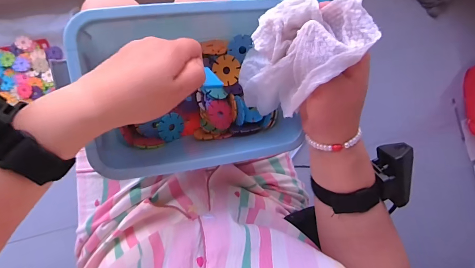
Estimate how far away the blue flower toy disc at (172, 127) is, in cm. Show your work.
Endpoints: (170, 112), (170, 141)
Physical size ≈ 4.2 cm
Size in pixels = 141 - 112 = 29 px
Focal length ≈ 290 px
Depth = focal length * physical size / size in pixels = 290 * 4.2 / 29 = 42.0 cm
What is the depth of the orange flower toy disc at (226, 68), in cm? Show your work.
Endpoints: (218, 57), (237, 82)
Physical size ≈ 4.4 cm
Size in pixels = sqrt((237 - 218)^2 + (82 - 57)^2) = 31 px
Depth = focal length * physical size / size in pixels = 290 * 4.4 / 31 = 41.2 cm
